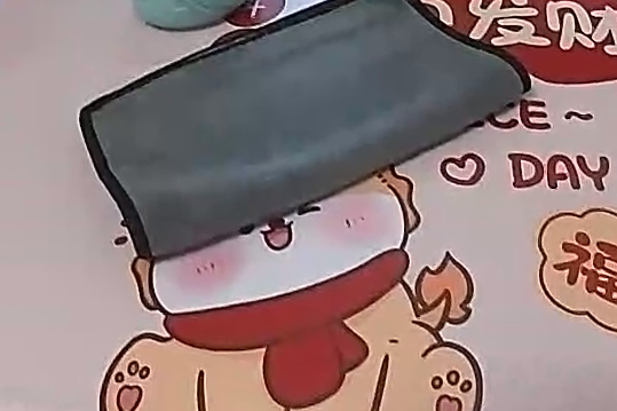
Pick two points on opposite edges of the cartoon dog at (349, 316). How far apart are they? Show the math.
Actual size: about 17.6 cm
Endpoints: (166, 329), (469, 308)
Size in pixels = sqrt((469 - 166)^2 + (329 - 308)^2) = 304 px
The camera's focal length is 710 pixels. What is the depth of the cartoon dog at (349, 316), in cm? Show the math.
Distance = focal length * actual size / size in pixels = 710 * 17.6 / 304 = 41.1 cm
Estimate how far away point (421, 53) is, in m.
0.525
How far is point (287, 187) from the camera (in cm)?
44.3
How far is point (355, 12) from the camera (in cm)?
57.2
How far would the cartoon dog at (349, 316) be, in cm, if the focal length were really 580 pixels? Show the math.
Distance = focal length * actual size / size in pixels = 580 * 17.6 / 304 = 33.6 cm
